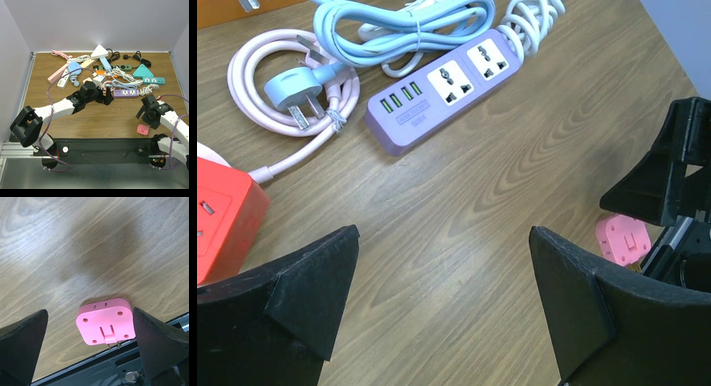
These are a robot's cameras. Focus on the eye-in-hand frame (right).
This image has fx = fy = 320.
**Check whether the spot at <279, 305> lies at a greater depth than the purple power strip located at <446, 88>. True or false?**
False.

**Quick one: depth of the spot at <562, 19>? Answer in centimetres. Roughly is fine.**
Around 41 cm.

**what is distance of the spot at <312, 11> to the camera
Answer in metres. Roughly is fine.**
Around 0.28 m.

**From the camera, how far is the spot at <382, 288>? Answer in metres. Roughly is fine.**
Around 0.26 m.

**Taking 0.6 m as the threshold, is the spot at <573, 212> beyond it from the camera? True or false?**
False.

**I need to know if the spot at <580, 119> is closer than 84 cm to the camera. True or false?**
True.

